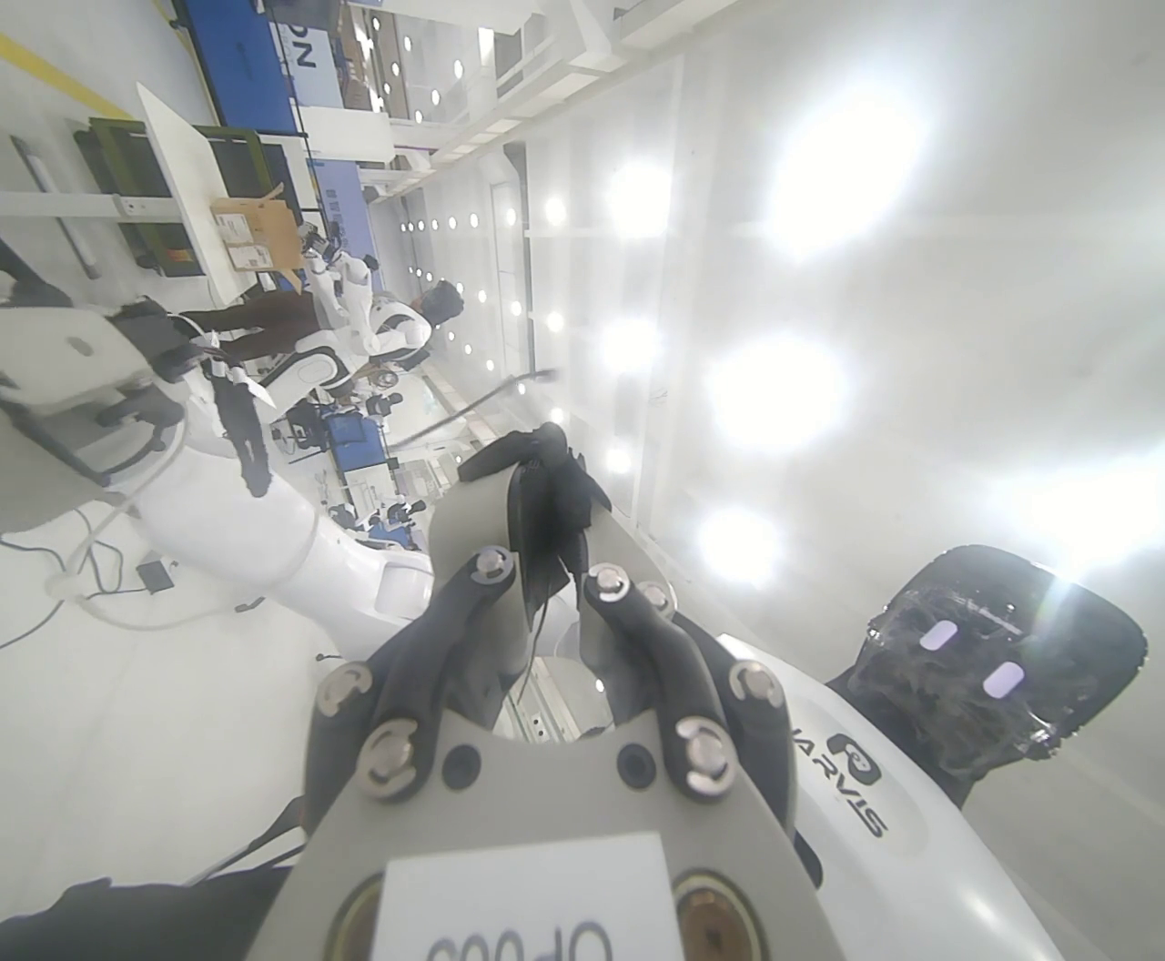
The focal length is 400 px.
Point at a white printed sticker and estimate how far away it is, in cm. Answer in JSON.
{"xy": [248, 258], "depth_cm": 171.7}
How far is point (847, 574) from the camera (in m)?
3.343
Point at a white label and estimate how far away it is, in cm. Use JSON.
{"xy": [596, 899], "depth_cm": 5.1}
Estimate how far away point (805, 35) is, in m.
2.677
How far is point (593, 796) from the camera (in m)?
0.060
